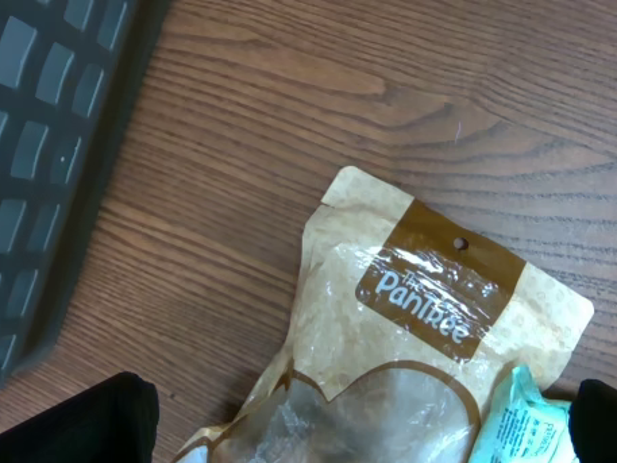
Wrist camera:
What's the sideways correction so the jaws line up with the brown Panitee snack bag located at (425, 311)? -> right 3.5 centimetres
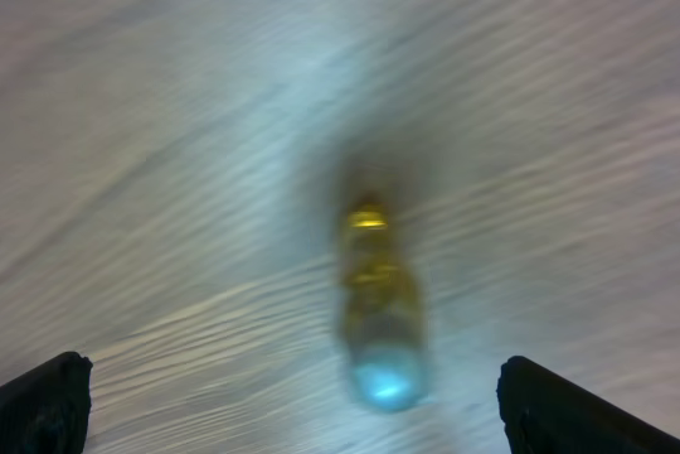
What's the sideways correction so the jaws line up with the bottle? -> right 4.4 centimetres
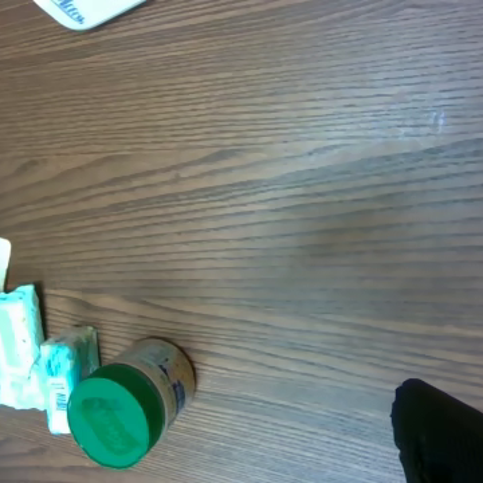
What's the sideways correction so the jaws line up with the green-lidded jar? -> left 3.8 centimetres
